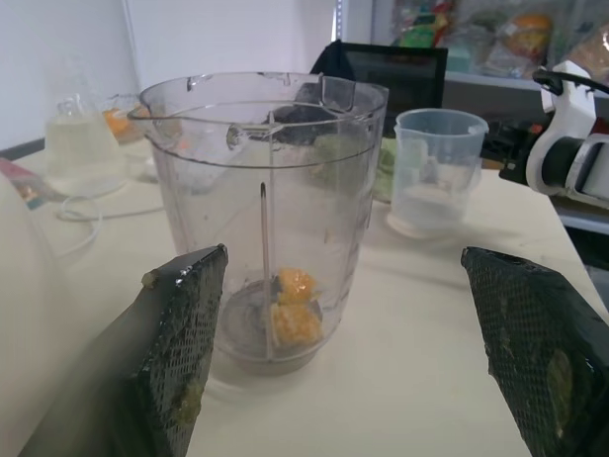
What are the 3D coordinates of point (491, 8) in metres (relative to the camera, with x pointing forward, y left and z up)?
(1.210, -0.590, 0.695)

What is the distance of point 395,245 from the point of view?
411 millimetres

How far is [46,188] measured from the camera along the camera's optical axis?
0.466 m

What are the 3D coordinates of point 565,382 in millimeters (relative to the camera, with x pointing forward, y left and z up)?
(61, -41, -24)

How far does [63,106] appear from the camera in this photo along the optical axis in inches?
17.87

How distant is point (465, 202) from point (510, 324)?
38.1 cm

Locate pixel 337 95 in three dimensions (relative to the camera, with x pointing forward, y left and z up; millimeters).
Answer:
(251, -21, 86)

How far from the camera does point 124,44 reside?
906 millimetres

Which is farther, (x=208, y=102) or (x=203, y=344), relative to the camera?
(x=208, y=102)

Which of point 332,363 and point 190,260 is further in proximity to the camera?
point 332,363

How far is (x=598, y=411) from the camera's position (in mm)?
55

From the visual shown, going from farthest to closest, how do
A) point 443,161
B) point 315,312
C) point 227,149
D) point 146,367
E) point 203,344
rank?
1. point 443,161
2. point 315,312
3. point 227,149
4. point 203,344
5. point 146,367

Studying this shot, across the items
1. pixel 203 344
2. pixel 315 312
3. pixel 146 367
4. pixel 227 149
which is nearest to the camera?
pixel 146 367

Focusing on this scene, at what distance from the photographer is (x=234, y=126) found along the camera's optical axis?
0.512ft

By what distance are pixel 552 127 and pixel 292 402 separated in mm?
329

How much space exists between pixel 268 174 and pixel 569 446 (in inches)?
5.32

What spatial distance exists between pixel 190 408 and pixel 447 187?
379 millimetres

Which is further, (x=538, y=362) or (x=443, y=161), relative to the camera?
(x=443, y=161)

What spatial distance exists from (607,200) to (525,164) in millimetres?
75

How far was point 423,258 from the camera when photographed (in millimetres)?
393

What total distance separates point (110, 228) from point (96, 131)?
147mm

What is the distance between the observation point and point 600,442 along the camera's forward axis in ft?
0.186

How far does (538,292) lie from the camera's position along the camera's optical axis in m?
0.069
